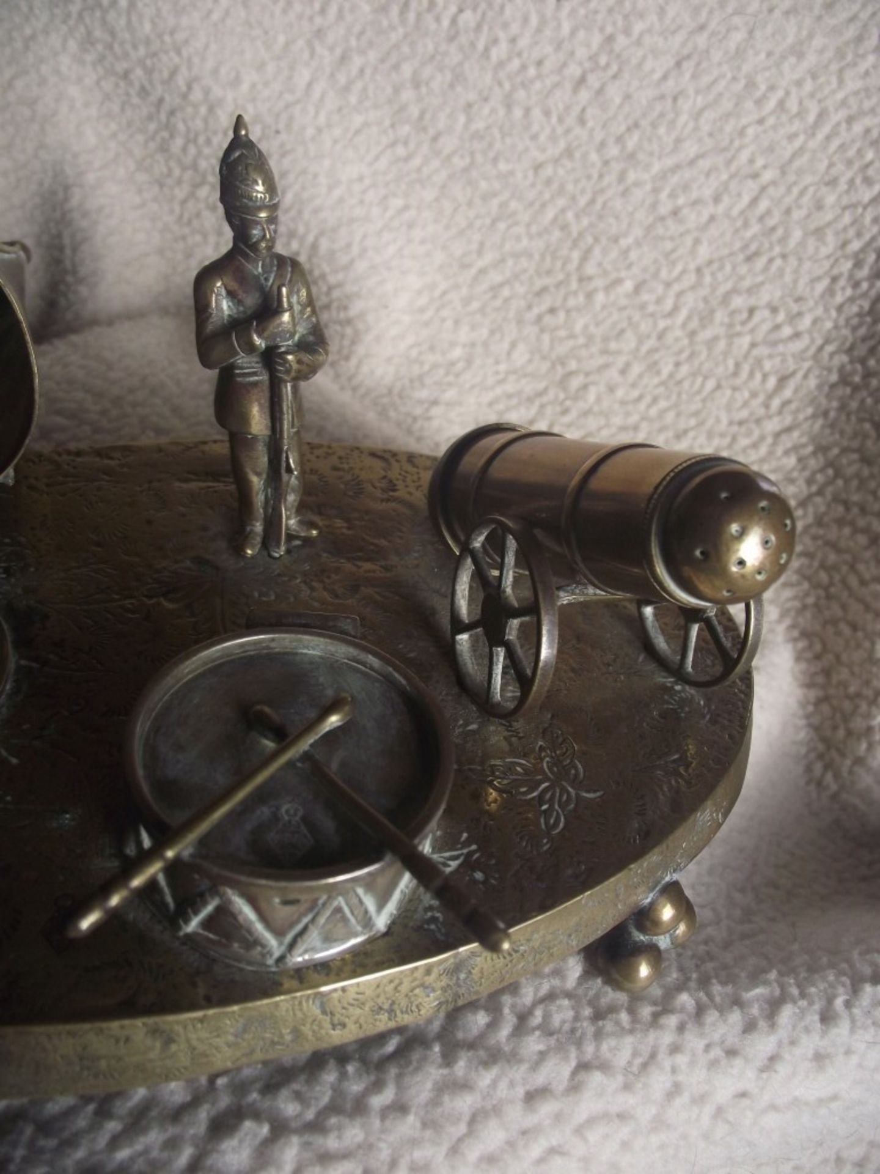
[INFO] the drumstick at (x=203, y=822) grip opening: 3 mm
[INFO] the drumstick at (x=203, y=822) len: 53 mm
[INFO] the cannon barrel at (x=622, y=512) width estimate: 25 mm
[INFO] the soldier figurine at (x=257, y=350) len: 81 mm
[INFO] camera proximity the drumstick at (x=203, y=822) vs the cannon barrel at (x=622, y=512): the drumstick
